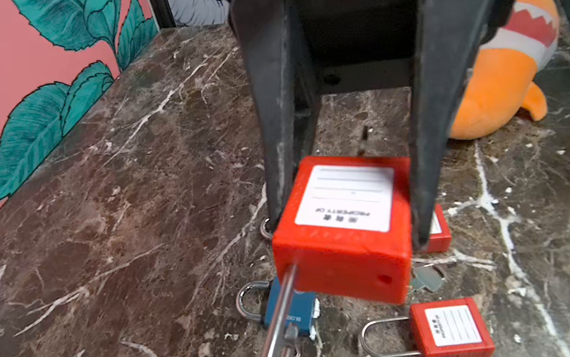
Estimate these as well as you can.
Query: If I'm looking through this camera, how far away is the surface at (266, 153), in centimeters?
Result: I'd estimate 12 centimeters.
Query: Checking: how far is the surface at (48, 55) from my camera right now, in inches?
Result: 23 inches, roughly.
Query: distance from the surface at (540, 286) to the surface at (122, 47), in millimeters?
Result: Just about 783 millimeters.
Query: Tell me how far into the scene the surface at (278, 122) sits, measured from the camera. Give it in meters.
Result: About 0.12 meters.
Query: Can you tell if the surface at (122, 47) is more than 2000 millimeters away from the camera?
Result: no
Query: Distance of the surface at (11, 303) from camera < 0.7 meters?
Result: yes
